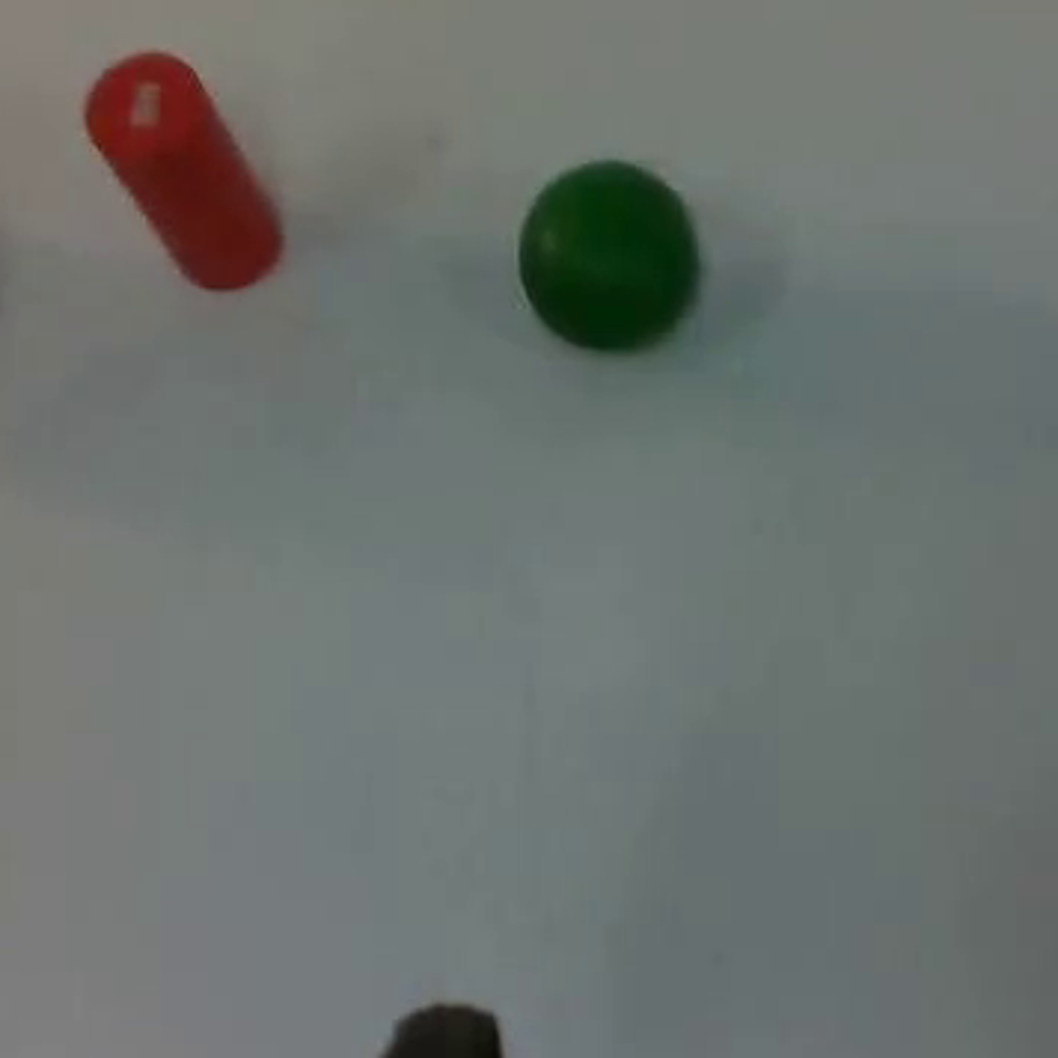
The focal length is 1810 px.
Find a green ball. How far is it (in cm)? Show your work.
Pixel: (610, 251)
Endpoints: (610, 161), (610, 349)
Apparent span = 349 − 161 = 188 px
Physical span ≈ 4.4 cm
Distance from the camera = focal length × physical span ÷ apparent span = 1810 × 4.4 ÷ 188 = 42.4 cm
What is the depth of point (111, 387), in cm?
47.4
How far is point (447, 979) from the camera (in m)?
0.406
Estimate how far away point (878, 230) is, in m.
0.462
